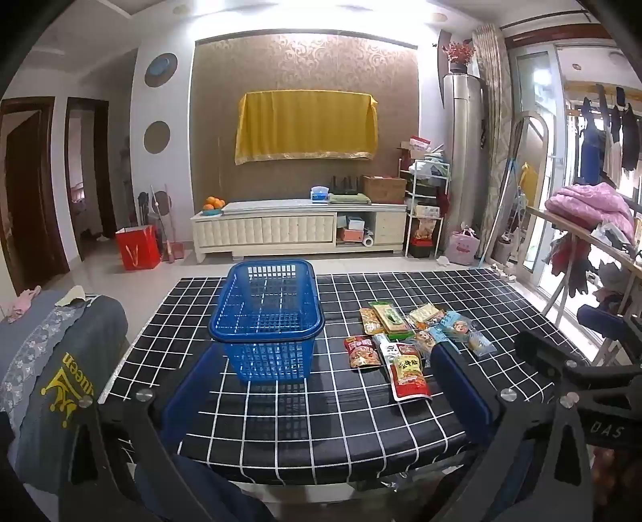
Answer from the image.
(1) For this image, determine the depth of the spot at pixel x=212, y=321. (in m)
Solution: 0.327 m.
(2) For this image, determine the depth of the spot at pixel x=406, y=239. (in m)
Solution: 1.852 m.
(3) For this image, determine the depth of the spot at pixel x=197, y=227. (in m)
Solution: 1.602 m.
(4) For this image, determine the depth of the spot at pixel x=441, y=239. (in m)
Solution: 1.843 m.
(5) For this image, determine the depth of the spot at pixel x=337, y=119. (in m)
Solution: 1.615 m.
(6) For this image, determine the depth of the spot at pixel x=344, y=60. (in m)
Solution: 1.436 m.
